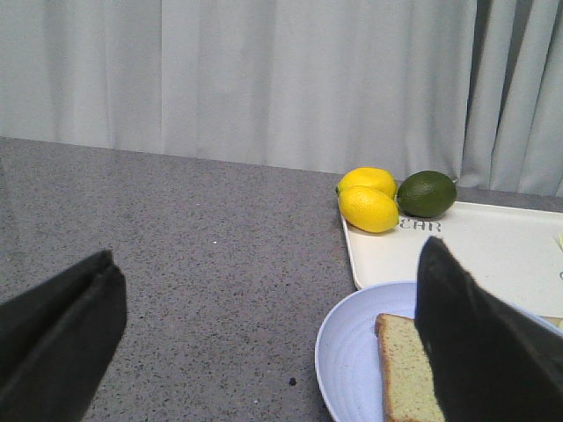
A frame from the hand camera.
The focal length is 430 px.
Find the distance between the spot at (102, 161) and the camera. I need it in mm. About 702 mm from the camera.
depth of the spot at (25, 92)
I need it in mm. The depth is 713 mm.
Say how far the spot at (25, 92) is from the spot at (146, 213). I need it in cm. Straight line: 35 cm.
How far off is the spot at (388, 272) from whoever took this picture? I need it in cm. Maybe 49 cm.
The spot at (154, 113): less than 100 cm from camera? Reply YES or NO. YES.
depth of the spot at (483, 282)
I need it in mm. Approximately 493 mm.
